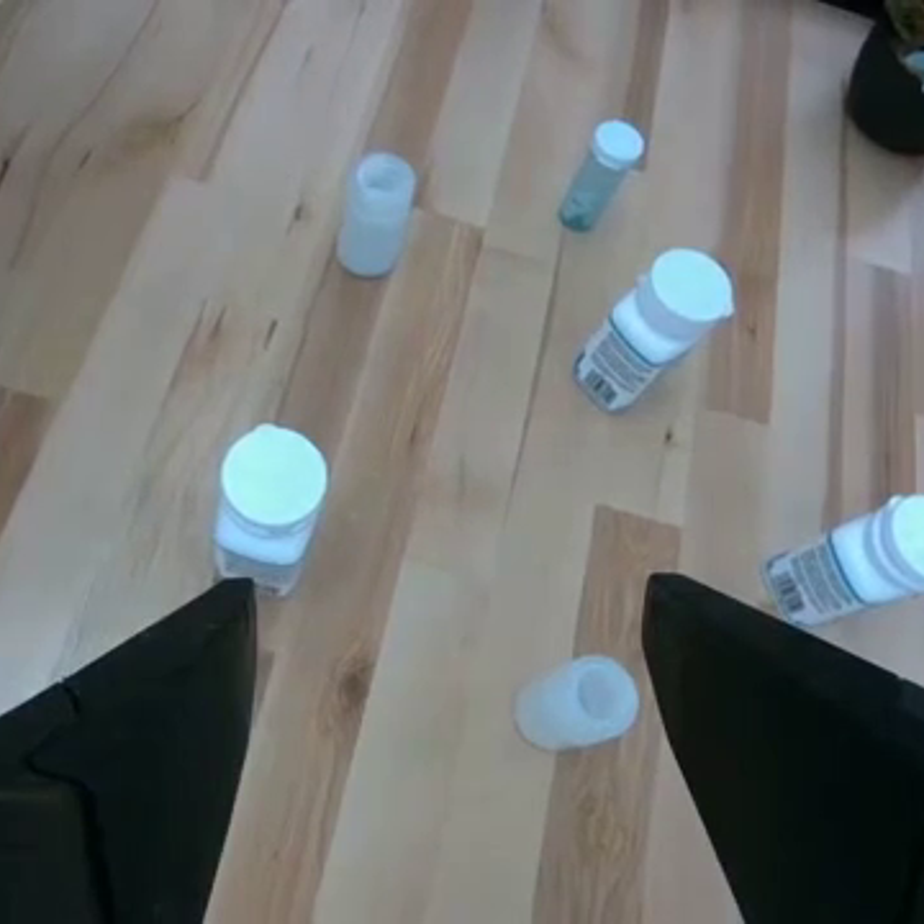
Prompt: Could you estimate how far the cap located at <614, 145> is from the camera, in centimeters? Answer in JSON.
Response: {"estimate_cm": 43.0}

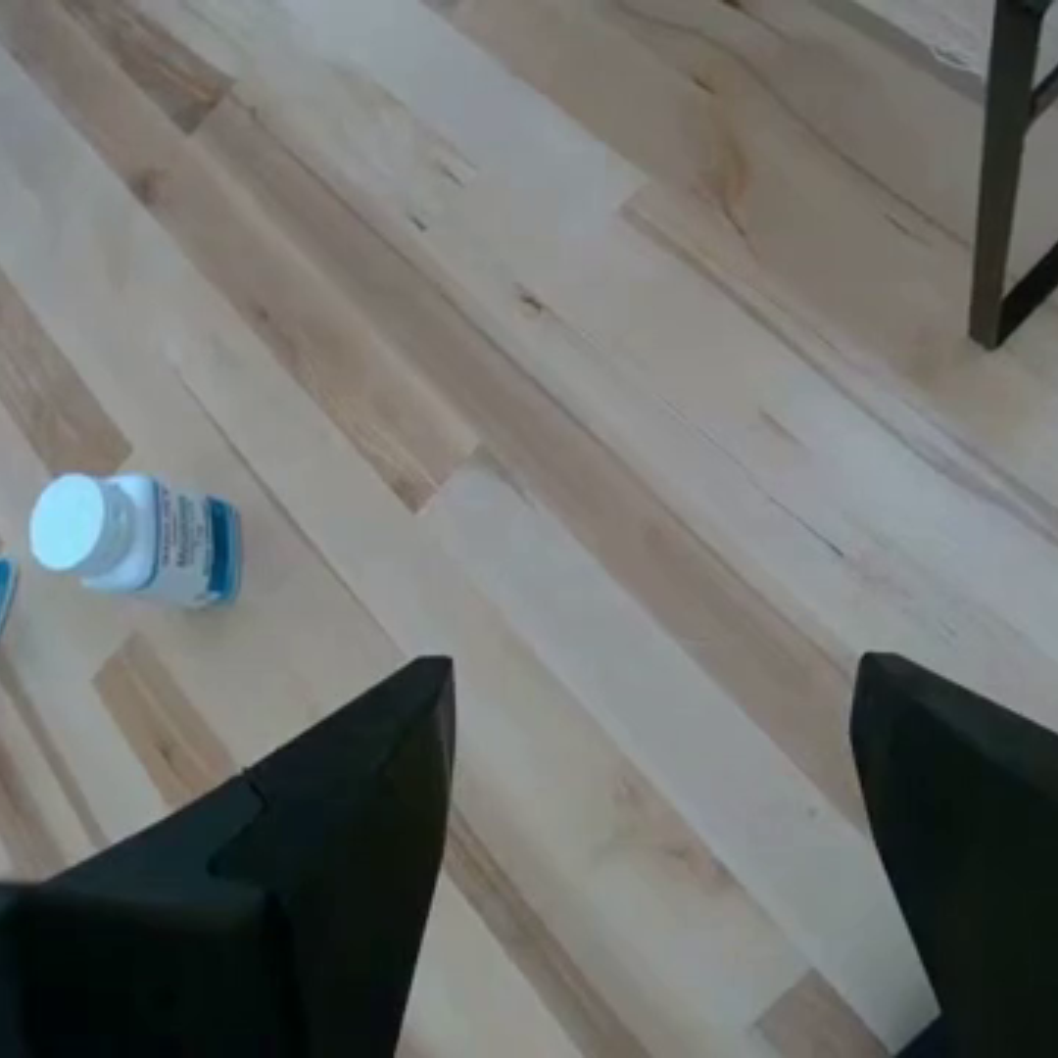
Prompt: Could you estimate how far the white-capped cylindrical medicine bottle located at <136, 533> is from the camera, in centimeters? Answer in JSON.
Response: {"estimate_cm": 38.6}

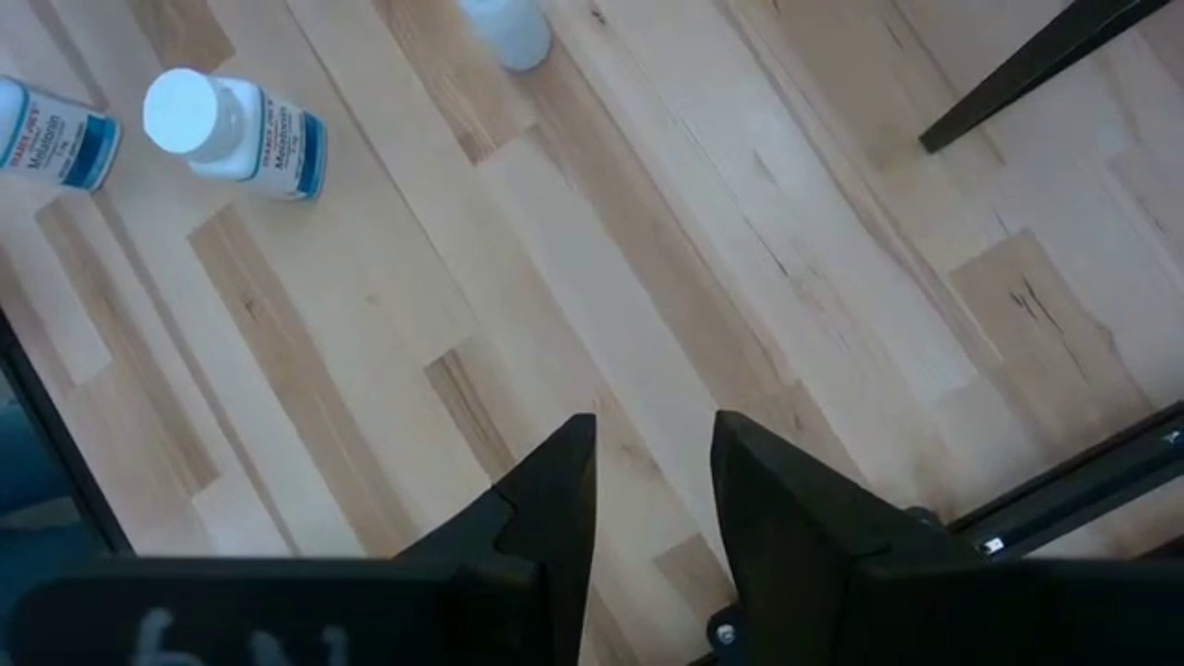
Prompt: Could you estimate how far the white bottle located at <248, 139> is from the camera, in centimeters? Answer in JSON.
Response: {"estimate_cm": 29.2}

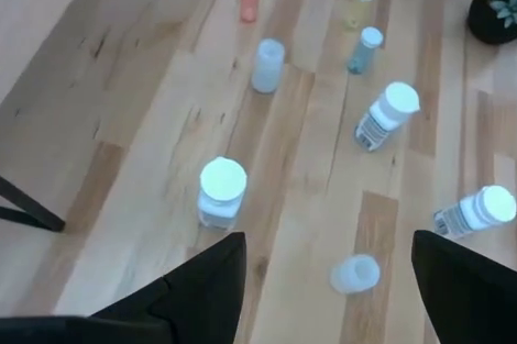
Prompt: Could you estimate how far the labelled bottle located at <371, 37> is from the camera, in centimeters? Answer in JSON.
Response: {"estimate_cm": 43.2}

